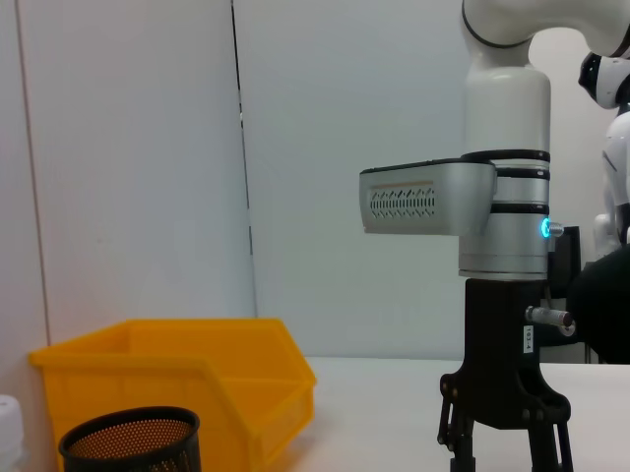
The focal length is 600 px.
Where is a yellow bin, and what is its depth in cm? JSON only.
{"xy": [239, 373], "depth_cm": 59.4}
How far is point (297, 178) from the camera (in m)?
0.88
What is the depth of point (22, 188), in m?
0.53
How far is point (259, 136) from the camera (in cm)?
89.5
